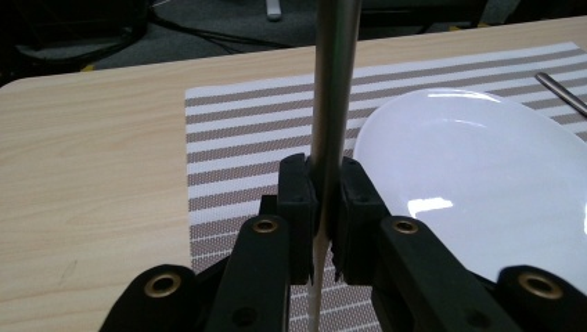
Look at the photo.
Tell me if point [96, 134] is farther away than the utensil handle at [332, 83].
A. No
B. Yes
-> B
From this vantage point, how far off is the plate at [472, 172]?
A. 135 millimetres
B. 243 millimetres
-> B
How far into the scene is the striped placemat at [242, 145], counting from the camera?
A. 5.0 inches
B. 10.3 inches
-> B
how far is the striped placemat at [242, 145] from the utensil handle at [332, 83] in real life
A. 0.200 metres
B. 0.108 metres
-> A
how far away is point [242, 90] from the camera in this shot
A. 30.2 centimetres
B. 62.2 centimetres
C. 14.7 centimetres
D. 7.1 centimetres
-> A
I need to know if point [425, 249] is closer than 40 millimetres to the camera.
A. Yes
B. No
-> B
